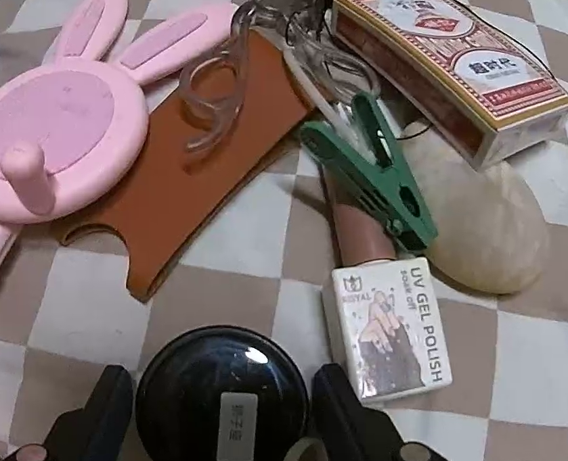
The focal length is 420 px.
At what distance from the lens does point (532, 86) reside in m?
0.126

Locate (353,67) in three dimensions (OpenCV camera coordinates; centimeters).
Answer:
(2.7, -6.1, 14.7)

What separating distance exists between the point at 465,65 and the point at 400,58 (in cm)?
2.3

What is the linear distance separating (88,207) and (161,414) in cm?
7.3

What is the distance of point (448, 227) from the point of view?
125 millimetres

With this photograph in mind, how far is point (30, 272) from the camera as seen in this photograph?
4.96 inches

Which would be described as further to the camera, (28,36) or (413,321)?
(28,36)

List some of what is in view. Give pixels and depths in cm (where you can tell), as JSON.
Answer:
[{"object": "gel polish box", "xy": [393, 333], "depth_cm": 11.0}, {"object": "pale stone", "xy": [488, 225], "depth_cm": 12.1}, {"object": "card box", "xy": [454, 76], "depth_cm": 12.2}, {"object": "pink bunny stand", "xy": [7, 184]}, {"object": "round black jar", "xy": [222, 407], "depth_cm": 10.2}, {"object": "green clip", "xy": [373, 171], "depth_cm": 11.9}]

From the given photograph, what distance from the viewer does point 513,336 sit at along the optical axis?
0.125 meters

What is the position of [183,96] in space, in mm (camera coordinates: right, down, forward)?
(-33, -47, 135)

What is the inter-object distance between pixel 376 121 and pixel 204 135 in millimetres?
55

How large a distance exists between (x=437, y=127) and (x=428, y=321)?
6.5cm

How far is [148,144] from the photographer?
13.6cm

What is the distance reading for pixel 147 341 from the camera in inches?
4.85

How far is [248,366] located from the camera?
10.8cm

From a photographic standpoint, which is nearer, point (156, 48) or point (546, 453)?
point (546, 453)

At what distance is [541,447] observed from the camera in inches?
4.30

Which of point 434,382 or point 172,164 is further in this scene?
point 172,164
